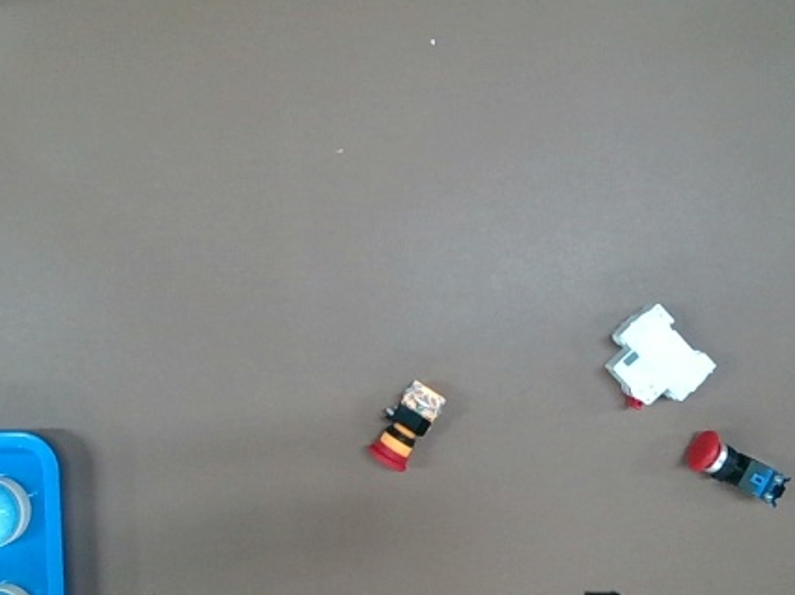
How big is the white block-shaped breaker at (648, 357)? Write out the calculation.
True span ≈ 8.3 cm
Opposite edges: (620, 325), (685, 397)
Apparent span = √((685 - 620)² + (397 - 325)²) = 97 px
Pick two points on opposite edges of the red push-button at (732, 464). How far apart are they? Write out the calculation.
True span ≈ 8.4 cm
Opposite edges: (689, 445), (784, 488)
Apparent span = √((784 - 689)² + (488 - 445)²) = 104 px
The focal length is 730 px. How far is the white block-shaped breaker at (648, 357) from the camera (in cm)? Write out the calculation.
Distance = focal length · true span / apparent span = 730 · 8.3 / 97 = 62.5 cm
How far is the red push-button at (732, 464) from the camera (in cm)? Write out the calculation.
Distance = focal length · true span / apparent span = 730 · 8.4 / 104 = 59.0 cm
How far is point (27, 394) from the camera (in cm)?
66.9
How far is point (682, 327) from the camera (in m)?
0.64
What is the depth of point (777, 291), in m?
0.64
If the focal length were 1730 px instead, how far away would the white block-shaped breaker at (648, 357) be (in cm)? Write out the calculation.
Distance = focal length · true span / apparent span = 1730 · 8.3 / 97 = 148.0 cm
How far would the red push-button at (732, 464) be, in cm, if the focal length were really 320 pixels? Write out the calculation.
Distance = focal length · true span / apparent span = 320 · 8.4 / 104 = 25.8 cm
